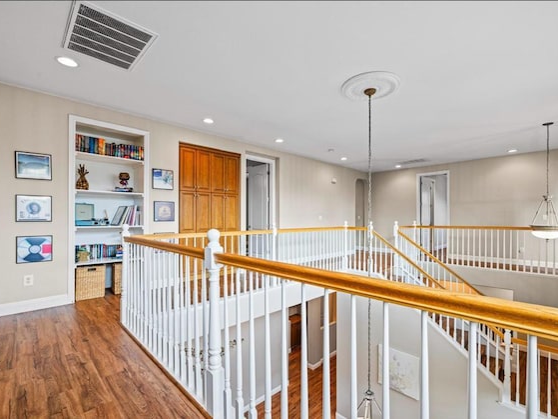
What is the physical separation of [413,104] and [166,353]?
146 inches

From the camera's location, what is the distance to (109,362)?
2238 mm

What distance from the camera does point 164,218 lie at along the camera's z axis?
4.40 m

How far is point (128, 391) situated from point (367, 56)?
10.3 ft

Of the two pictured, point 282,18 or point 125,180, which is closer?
point 282,18

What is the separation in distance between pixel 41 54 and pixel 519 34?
13.1 feet

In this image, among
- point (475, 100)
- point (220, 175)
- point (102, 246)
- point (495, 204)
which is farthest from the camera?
point (495, 204)

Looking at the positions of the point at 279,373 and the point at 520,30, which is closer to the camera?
the point at 520,30

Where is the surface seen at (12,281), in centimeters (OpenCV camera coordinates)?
(-295, 80, 326)

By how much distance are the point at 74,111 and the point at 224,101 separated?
1.88 metres

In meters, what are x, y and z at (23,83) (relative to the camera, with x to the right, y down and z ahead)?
(-2.79, -1.38, 3.22)

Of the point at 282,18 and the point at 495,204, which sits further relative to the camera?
the point at 495,204

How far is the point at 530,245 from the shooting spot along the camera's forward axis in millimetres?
5724

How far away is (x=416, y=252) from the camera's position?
5683 mm

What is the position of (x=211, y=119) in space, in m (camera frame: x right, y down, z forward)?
(-1.00, -1.33, 4.25)

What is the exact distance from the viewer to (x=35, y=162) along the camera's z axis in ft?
11.1

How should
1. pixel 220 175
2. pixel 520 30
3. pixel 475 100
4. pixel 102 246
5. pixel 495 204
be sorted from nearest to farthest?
pixel 520 30
pixel 475 100
pixel 102 246
pixel 220 175
pixel 495 204

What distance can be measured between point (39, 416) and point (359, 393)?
4.26 m

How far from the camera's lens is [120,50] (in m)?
2.51

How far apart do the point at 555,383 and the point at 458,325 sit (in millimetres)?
1566

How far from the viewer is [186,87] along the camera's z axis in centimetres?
318

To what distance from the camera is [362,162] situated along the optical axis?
7326mm

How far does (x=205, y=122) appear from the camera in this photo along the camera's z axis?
4.40m
